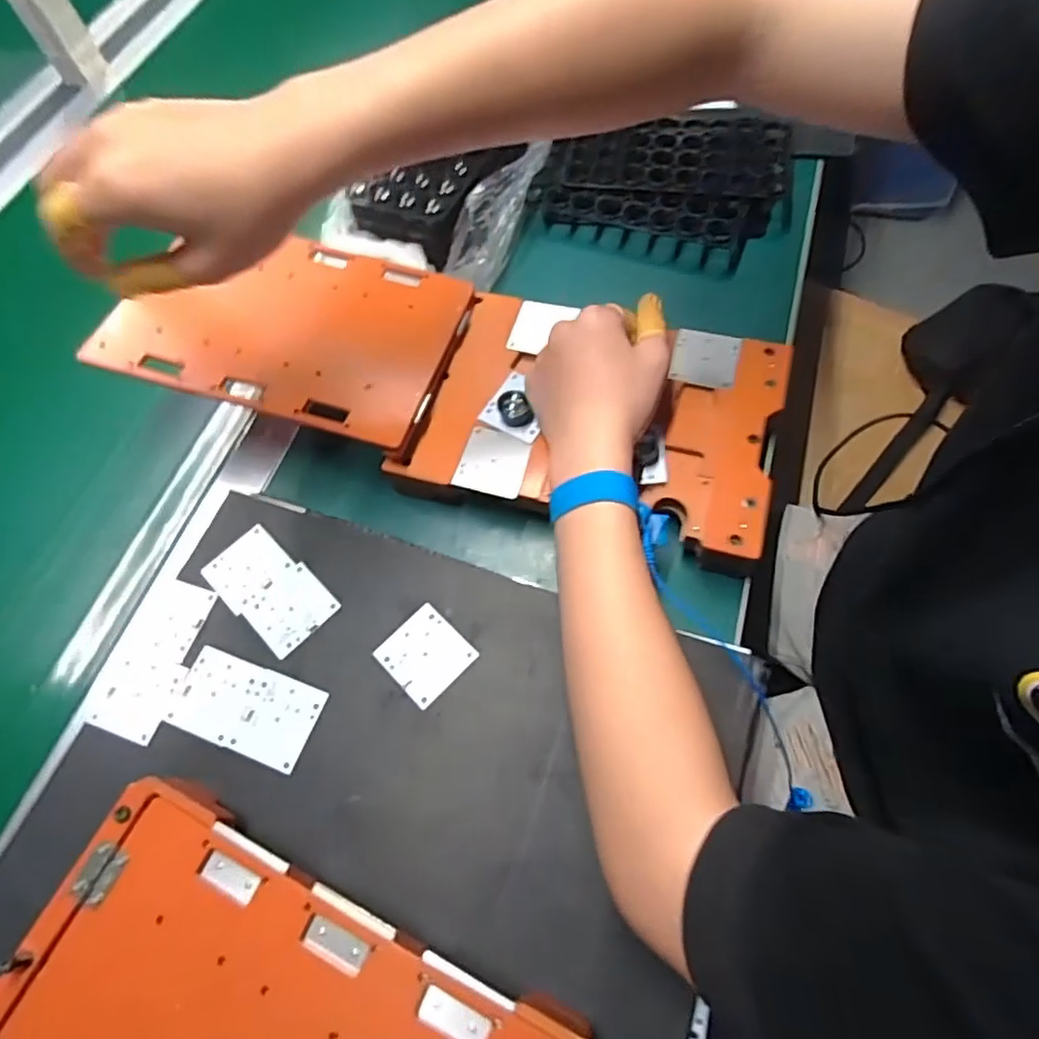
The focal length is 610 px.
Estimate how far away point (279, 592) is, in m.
0.390
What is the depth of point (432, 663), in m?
0.360
